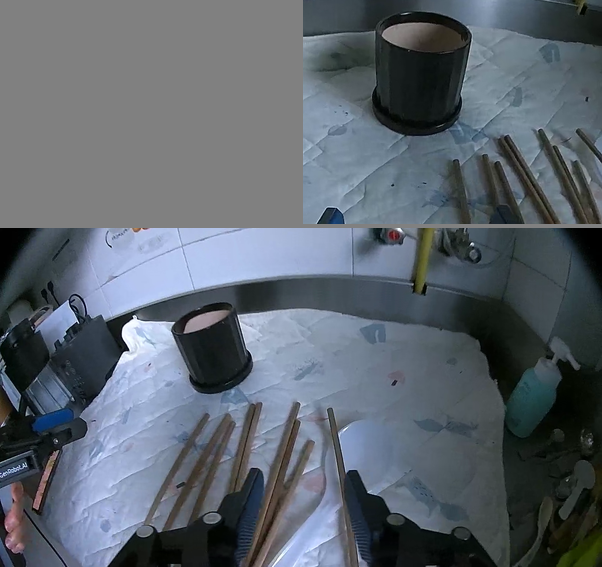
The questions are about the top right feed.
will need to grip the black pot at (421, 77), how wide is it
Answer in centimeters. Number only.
9.8
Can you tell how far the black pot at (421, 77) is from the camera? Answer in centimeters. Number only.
27.6
